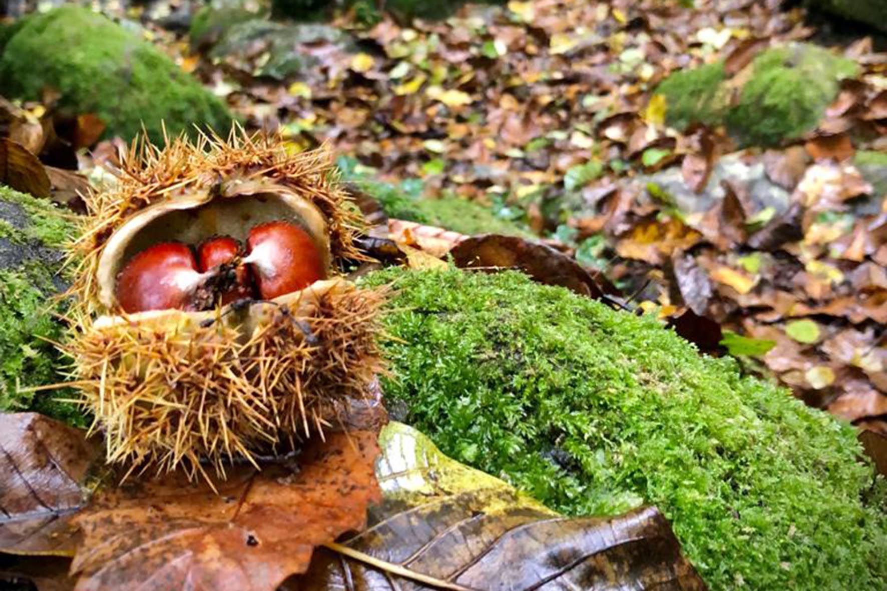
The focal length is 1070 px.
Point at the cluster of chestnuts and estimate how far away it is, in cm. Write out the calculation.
Position in the image: (221, 269)
Edge pixels: (116, 287), (320, 252)
Span in pixels = √((320 - 116)² + (287 - 252)²) = 207 px
True span ≈ 5.3 cm
Depth = focal length · true span / span in pixels = 1070 · 5.3 / 207 = 27.4 cm
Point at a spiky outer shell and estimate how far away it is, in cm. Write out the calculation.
Position in the image: (225, 345)
Edge pixels: (192, 473), (249, 137)
Span in pixels = √((249 - 192)² + (473 - 137)²) = 341 px
True span ≈ 8.4 cm
Depth = focal length · true span / span in pixels = 1070 · 8.4 / 341 = 26.4 cm
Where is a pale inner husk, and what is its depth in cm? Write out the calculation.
Position in the image: (205, 225)
Edge pixels: (103, 250), (312, 204)
Span in pixels = √((312 - 103)² + (250 - 204)²) = 214 px
True span ≈ 6.0 cm
Depth = focal length · true span / span in pixels = 1070 · 6.0 / 214 = 30.0 cm
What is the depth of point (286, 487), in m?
0.271
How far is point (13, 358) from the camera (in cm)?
30.3
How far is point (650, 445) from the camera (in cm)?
31.4
